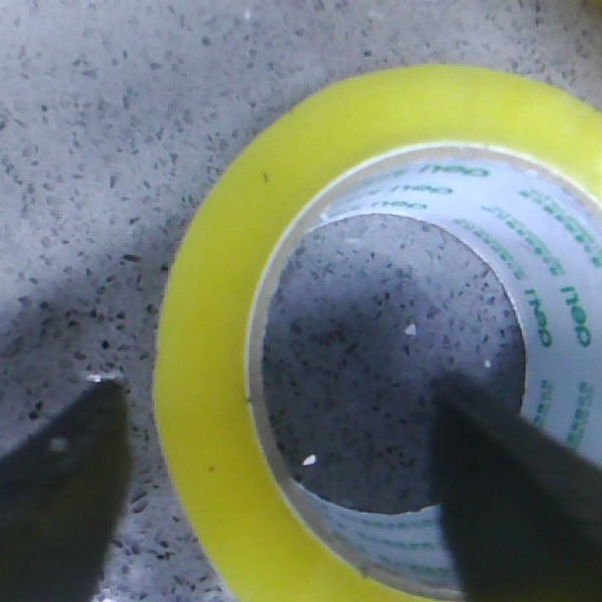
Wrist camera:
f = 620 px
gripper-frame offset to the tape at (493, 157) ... right 4 cm; up 5 cm; forward 1 cm
